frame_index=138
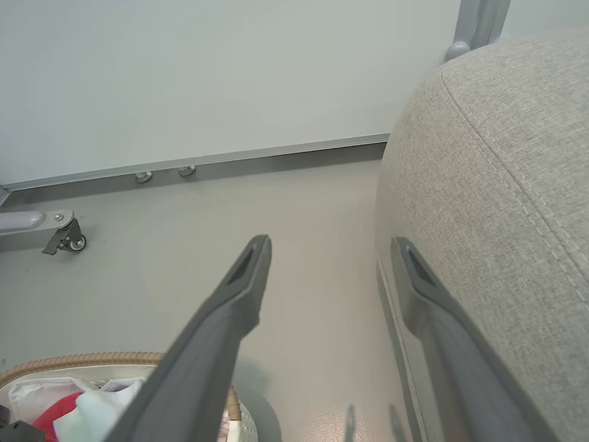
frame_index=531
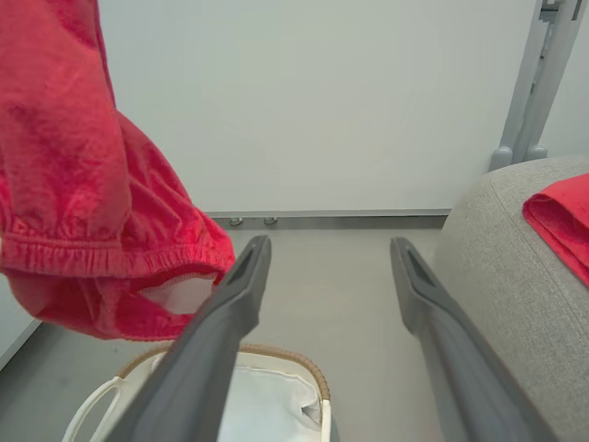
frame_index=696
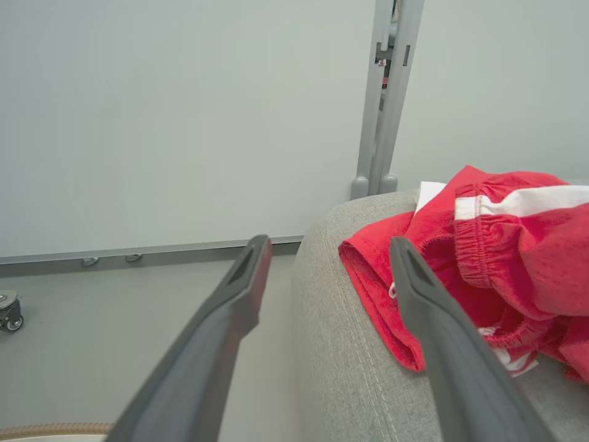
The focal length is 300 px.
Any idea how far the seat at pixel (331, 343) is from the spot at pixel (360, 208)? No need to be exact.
roughly 17 centimeters

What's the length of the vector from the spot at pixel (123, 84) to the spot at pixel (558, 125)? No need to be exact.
roughly 89 centimeters

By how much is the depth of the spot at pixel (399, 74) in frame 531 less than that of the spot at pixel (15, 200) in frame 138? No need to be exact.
23 centimeters

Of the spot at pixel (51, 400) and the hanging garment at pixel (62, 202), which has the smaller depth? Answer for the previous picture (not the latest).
the hanging garment at pixel (62, 202)

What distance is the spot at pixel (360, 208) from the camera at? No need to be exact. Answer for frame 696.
roughly 37 centimeters

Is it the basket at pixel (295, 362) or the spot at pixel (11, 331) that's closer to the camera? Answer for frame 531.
the basket at pixel (295, 362)

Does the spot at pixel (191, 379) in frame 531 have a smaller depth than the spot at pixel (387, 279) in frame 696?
yes

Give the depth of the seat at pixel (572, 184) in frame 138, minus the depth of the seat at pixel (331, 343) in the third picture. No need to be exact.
-14 centimeters

